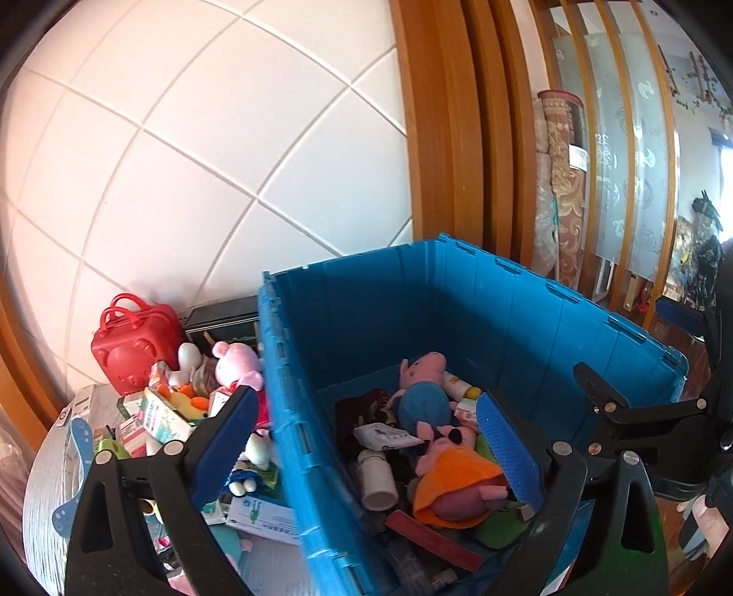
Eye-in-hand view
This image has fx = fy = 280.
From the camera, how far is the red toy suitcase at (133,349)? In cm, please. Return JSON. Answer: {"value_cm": 50.7}
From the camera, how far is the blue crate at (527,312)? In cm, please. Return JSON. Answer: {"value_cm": 40.0}
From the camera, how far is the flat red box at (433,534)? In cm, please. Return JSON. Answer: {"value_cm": 24.9}
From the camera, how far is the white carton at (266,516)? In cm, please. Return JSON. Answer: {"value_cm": 32.3}
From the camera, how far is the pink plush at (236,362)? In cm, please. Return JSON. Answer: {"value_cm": 46.3}
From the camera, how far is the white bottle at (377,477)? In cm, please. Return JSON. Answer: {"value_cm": 34.4}
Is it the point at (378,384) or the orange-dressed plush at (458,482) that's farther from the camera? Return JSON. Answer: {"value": "point at (378,384)"}
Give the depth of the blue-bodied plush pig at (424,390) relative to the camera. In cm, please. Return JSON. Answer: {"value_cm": 48.2}
